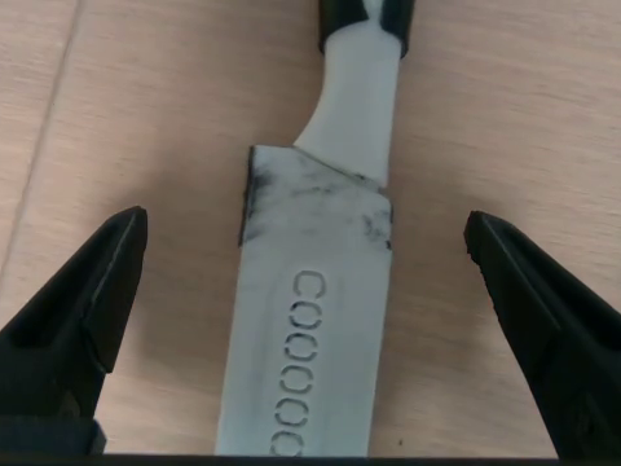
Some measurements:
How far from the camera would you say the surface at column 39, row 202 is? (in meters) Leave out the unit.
0.141
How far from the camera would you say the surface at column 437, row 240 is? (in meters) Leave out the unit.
0.153
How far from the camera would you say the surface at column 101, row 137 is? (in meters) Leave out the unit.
0.144
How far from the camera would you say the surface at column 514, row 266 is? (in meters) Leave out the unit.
0.111
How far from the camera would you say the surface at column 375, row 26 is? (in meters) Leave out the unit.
0.142
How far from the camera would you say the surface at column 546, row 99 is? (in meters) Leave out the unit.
0.161
